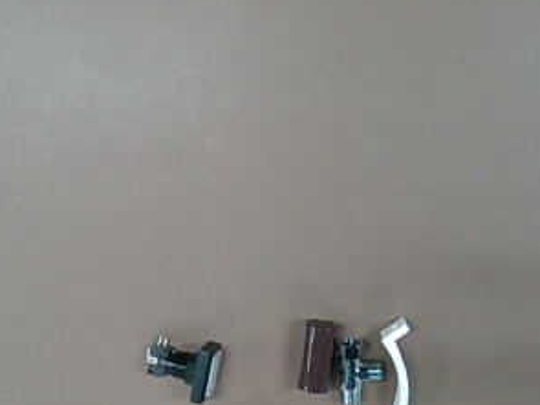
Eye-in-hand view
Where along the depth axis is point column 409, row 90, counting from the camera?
Around 24.5 inches.
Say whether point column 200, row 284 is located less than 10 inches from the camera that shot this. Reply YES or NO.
NO.
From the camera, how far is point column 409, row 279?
Around 24.9 inches.
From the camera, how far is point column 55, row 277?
Around 25.2 inches.
